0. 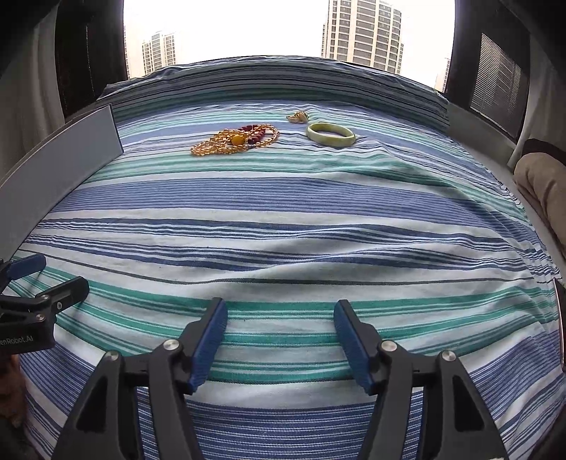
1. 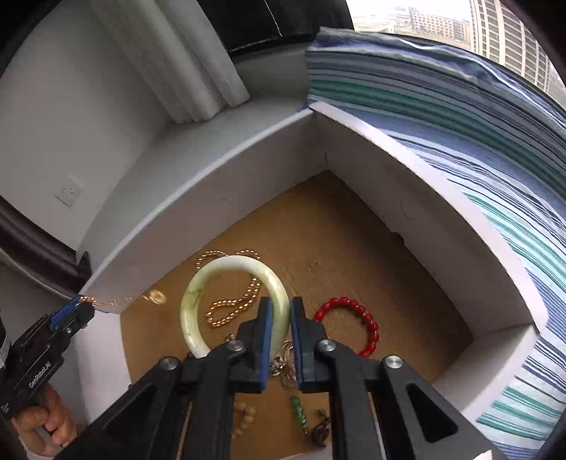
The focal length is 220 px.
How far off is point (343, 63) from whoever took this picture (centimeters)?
30.7

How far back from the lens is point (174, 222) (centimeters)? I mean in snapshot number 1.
24.2

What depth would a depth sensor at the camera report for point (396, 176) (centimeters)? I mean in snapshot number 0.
22.0

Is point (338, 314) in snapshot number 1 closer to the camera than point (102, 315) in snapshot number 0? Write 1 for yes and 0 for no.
0

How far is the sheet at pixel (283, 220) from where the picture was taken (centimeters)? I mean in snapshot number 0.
17.1

